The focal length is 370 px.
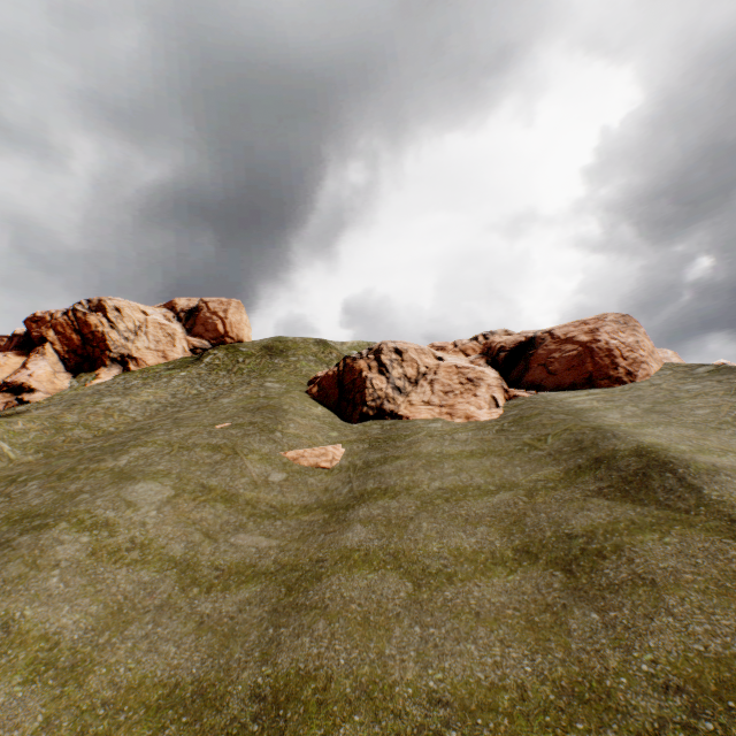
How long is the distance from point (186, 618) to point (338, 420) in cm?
1603

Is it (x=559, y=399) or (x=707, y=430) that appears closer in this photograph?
(x=707, y=430)

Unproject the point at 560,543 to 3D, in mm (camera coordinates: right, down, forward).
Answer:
(4200, 3824, 8023)

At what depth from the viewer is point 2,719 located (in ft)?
20.4

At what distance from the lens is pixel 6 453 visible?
20.2 m

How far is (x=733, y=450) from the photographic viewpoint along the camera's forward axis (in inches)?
401

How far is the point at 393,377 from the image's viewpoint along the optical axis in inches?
1038

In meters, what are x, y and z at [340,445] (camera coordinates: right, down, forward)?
(-1.39, 4.00, 18.95)

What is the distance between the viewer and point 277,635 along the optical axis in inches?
287

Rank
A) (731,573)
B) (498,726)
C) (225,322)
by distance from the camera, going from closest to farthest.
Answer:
1. (498,726)
2. (731,573)
3. (225,322)

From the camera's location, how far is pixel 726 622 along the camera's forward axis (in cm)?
530

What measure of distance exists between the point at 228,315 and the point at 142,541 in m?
46.8

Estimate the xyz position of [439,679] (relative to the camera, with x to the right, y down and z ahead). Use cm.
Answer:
(112, 486, 575)

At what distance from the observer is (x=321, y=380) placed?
30359 millimetres

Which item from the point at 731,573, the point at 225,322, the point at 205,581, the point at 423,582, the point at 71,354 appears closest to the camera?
the point at 731,573

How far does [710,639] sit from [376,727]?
15.8 feet

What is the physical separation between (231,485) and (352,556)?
292 inches

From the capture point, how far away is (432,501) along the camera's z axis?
11.1 meters

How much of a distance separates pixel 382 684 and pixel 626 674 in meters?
3.51

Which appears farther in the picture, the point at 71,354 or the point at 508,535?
the point at 71,354

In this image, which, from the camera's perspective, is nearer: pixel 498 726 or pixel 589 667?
pixel 498 726

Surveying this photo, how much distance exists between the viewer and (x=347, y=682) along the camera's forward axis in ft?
19.5

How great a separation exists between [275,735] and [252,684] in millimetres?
1125
